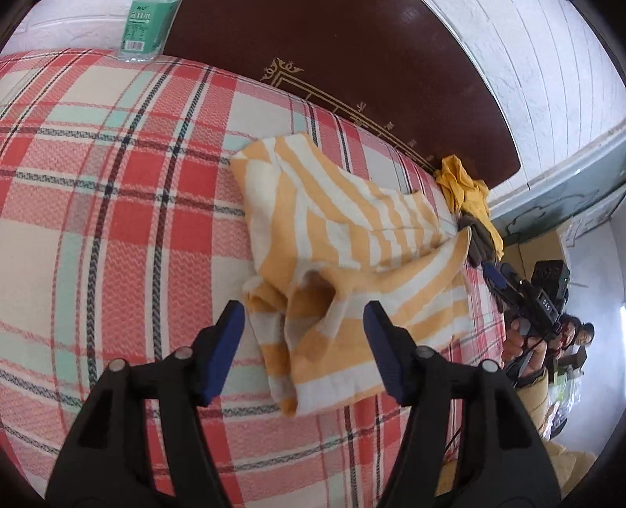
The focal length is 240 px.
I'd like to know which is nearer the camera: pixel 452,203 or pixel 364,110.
Pixel 364,110.
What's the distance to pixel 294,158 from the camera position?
0.241 m.
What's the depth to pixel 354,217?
0.264 m.
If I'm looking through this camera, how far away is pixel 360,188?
0.285 m.
